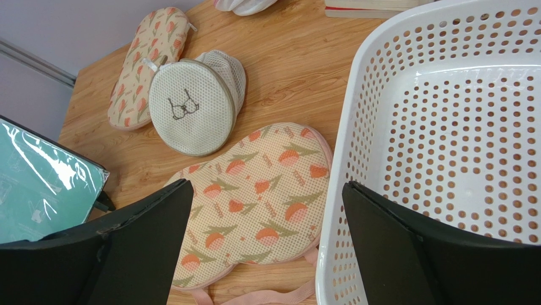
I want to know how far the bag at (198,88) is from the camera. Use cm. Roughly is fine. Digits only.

42

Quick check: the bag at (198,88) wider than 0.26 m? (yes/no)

No

